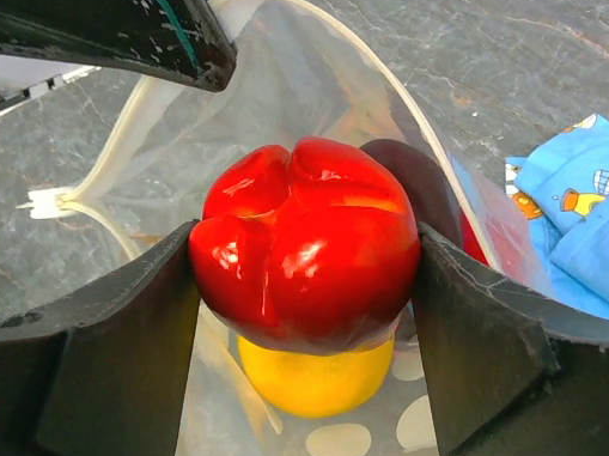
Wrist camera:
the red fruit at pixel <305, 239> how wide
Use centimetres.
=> 5.5
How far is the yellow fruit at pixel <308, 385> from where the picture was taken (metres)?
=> 0.201
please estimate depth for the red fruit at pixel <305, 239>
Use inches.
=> 4.2
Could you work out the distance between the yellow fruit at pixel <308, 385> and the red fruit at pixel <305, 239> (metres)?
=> 0.120
